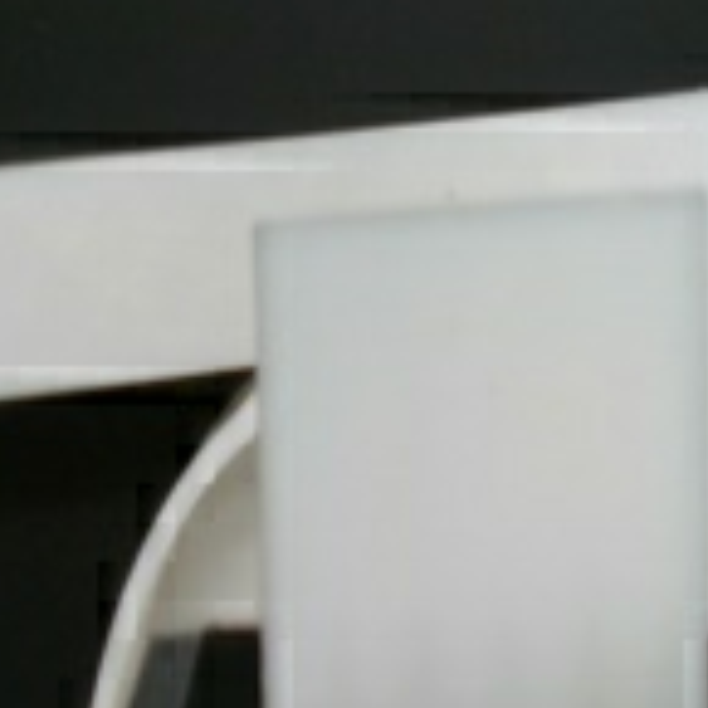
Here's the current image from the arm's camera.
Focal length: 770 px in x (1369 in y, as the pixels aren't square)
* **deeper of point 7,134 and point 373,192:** point 7,134
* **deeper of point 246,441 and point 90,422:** point 90,422
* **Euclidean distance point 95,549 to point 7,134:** 2 inches
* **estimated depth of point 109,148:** 6 inches
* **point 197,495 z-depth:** 5 inches
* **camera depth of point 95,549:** 6 inches
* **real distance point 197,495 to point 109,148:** 2 inches
